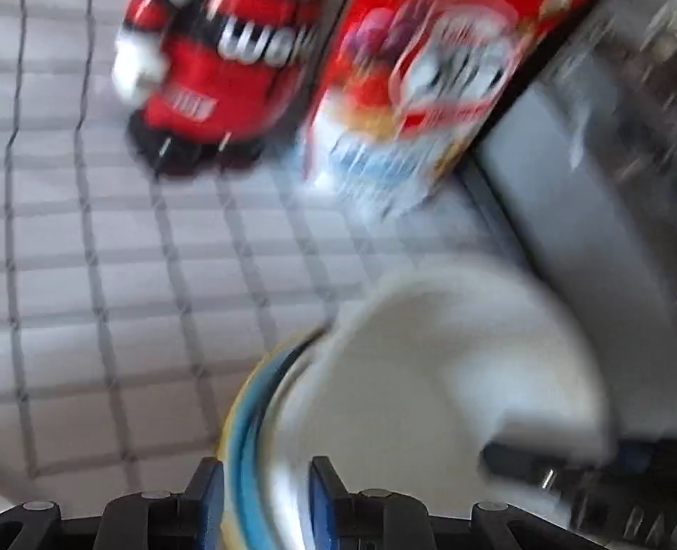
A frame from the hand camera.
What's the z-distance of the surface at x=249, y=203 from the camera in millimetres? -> 363 mm
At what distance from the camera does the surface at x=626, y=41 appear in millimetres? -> 351 mm
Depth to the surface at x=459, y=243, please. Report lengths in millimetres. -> 451 mm
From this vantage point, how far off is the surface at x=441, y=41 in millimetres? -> 313 mm
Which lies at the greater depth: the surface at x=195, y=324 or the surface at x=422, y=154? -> the surface at x=422, y=154
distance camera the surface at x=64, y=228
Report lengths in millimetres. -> 286 mm
